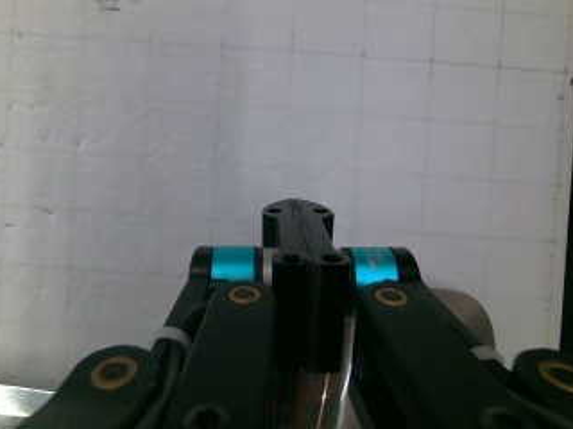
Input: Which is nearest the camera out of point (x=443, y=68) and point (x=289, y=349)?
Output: point (x=289, y=349)
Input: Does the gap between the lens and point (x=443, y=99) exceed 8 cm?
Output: yes
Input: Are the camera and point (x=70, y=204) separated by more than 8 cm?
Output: yes
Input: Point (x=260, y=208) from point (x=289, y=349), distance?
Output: approx. 6.4 cm
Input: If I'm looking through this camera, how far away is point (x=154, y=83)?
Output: approx. 12.8 cm
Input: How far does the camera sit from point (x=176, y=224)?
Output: approx. 13.0 cm
